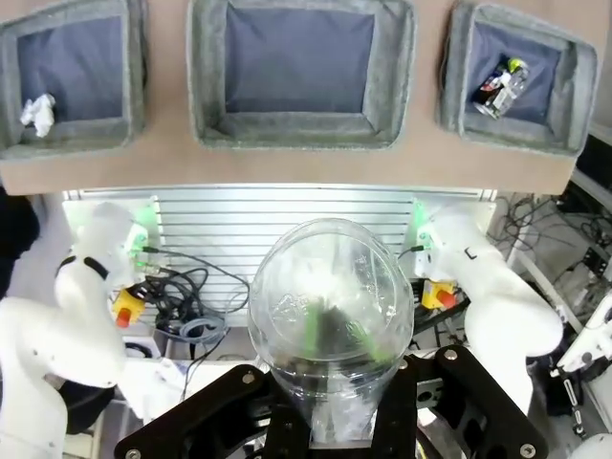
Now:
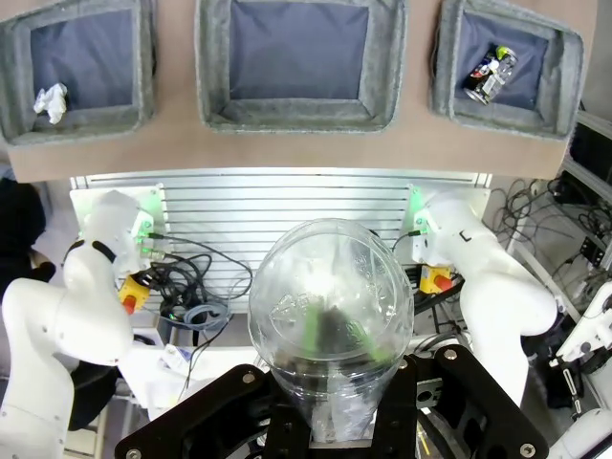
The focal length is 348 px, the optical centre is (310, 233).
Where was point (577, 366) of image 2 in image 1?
[577, 375]
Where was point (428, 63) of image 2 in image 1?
[437, 75]
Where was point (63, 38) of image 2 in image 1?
[50, 46]
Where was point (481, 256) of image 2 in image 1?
[486, 275]
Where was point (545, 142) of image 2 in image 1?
[555, 159]
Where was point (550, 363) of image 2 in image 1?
[551, 373]
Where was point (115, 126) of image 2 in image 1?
[104, 141]
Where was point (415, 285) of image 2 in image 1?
[417, 299]
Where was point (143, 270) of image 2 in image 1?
[138, 283]
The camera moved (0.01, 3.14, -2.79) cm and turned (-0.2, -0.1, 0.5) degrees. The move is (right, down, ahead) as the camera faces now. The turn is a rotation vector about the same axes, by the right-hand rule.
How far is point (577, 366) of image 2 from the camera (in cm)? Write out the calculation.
In image 1: (577, 375)
Lens distortion: too large to triangulate
Depth by eye ≈ 240.8 cm
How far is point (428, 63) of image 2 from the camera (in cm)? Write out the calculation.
In image 1: (437, 75)
Lens distortion: too large to triangulate
Depth by eye ≈ 51.4 cm
